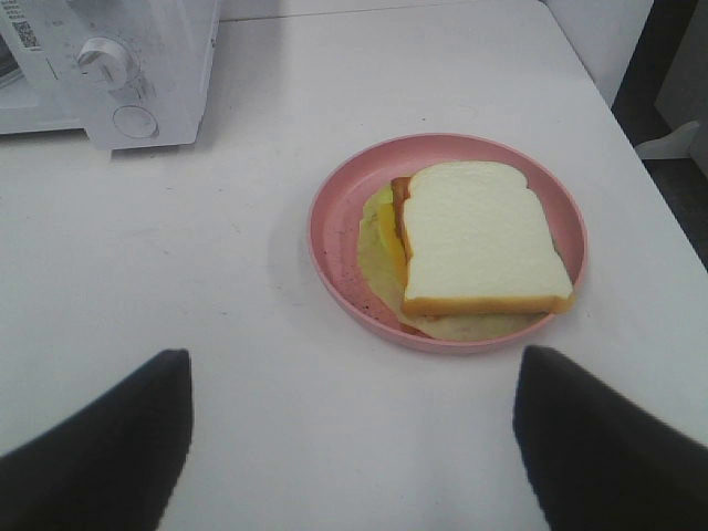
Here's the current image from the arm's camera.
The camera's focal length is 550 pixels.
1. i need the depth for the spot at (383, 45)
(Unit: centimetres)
63.9 centimetres
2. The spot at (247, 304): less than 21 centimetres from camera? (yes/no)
no
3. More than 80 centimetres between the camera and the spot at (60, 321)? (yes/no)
no
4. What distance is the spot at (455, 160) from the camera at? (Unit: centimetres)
48.5 centimetres
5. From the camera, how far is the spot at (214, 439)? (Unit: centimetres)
35.6 centimetres
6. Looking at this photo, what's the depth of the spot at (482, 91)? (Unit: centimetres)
57.8 centimetres
